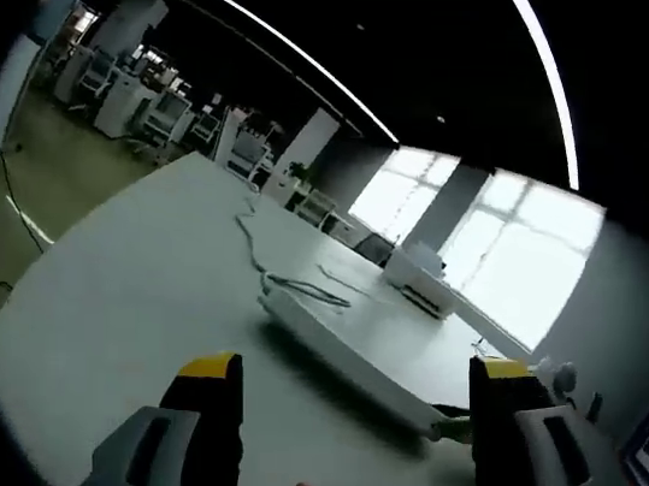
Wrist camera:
Query: Tell me the distance from the viewpoint to the white printer at (419,286).
A) 0.79 m
B) 1.17 m
C) 1.73 m
Result: B)
Query: Is the separation between the point at (338,190) and the camera under 10 m?
A) No
B) Yes
Result: B)
Query: How far from the white printer at (419,286) is the point at (542,254)?
A) 2.14 m
B) 1.15 m
C) 3.98 m
D) 0.62 m
Result: A)
Query: What's the 3D distance the point at (248,150) to the point at (344,112)?
A) 5.91 m
B) 0.84 m
C) 3.09 m
D) 1.61 m
Result: C)
Query: What's the distance to the point at (344,112) from the camera position?
A) 16.94 m
B) 11.29 m
C) 5.02 m
D) 7.53 m
Result: C)
Query: So how far away from us is the point at (509,265) in this picture?
A) 4.79 m
B) 2.33 m
Result: B)
Query: From the camera's point of view, how much farther is the point at (542,254) than the point at (245,203)?
A) 0.68 m
B) 1.33 m
Result: B)
